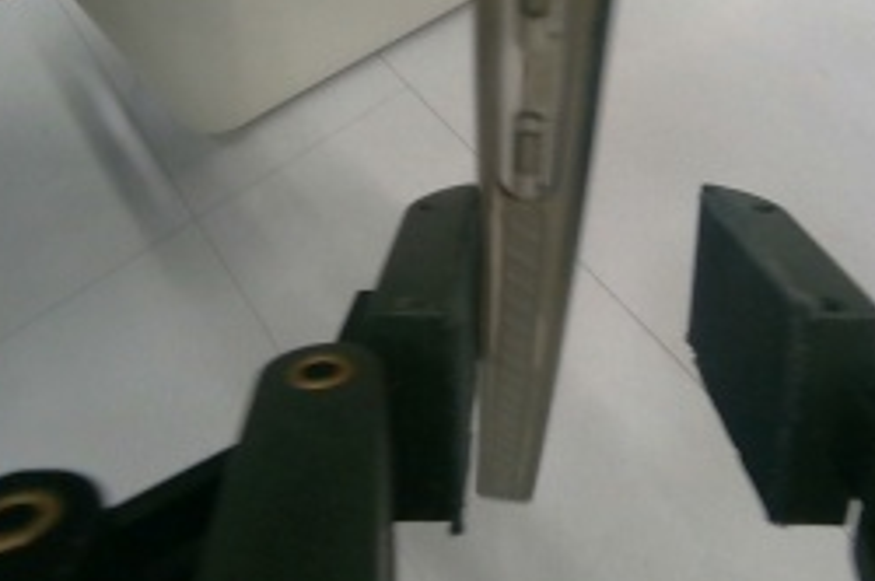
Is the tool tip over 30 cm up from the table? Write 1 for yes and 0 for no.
0
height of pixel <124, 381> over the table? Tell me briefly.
Its height is 0.0 cm.
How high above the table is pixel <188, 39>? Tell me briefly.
Its height is 5.0 cm.
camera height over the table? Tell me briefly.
The camera is at 21.3 cm.
